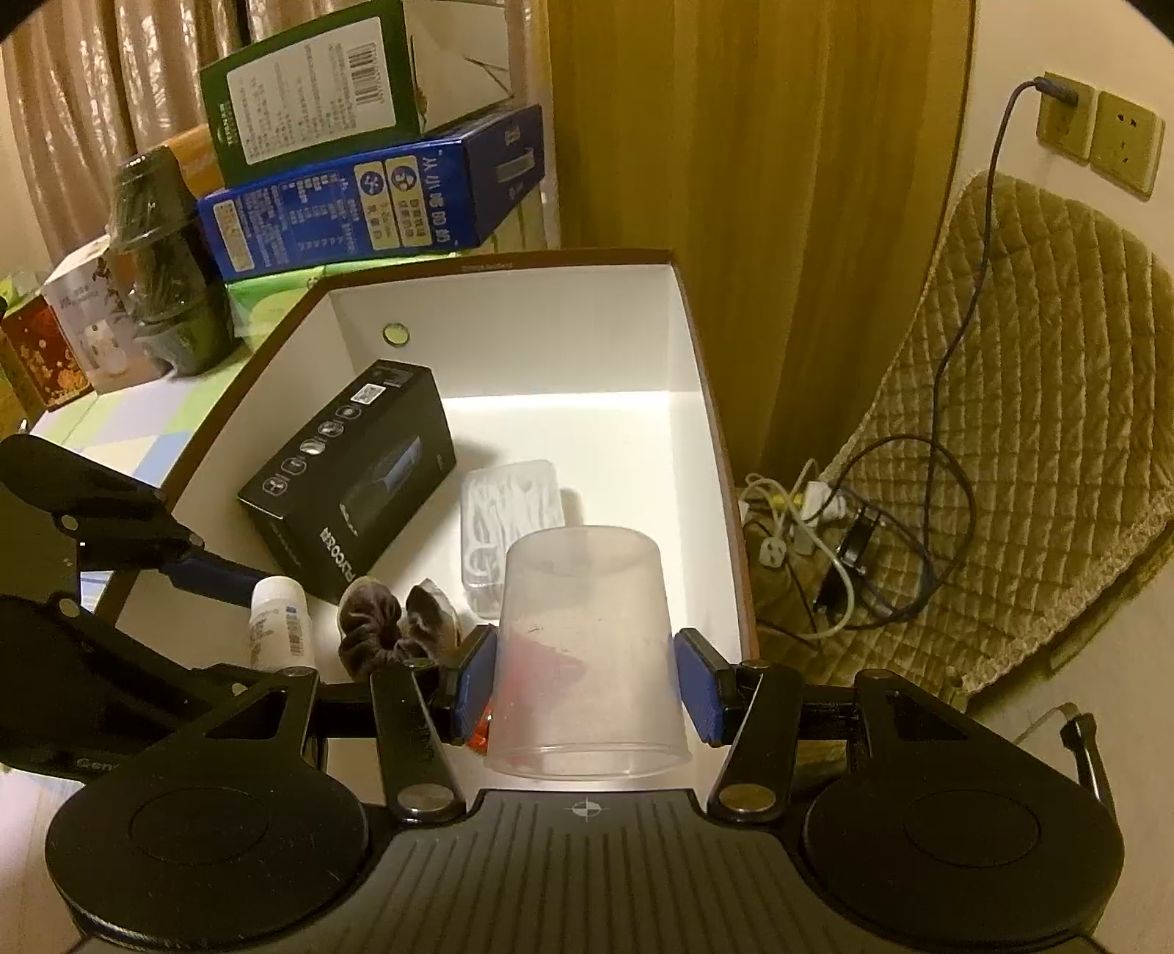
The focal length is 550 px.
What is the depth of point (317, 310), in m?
0.325
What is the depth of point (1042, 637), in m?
0.351
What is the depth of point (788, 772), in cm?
6.2
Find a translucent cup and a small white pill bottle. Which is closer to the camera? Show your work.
Translucent cup: pixel (585, 687), depth ≈ 12.0 cm
Small white pill bottle: pixel (279, 617), depth ≈ 18.6 cm
Compare the depths: 12.0 < 18.6
Closer to the camera: translucent cup
